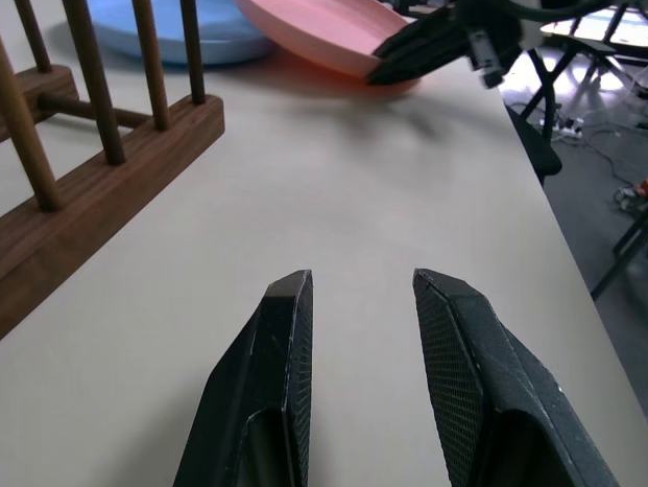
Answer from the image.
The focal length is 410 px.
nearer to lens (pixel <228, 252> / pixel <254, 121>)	pixel <228, 252>
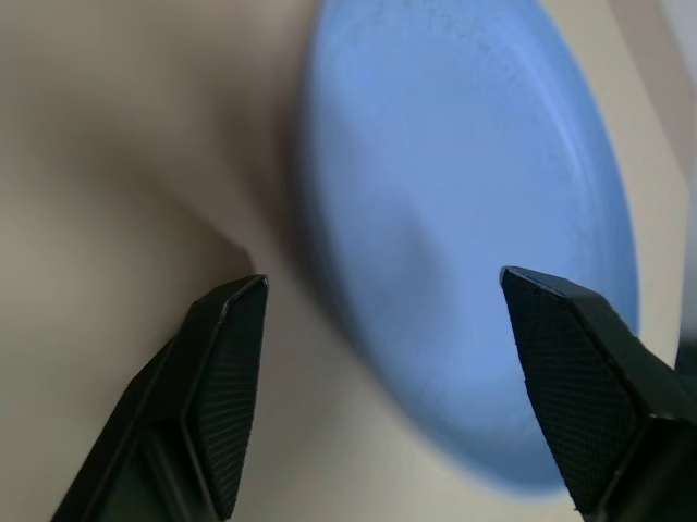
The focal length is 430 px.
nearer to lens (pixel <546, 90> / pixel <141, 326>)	pixel <141, 326>
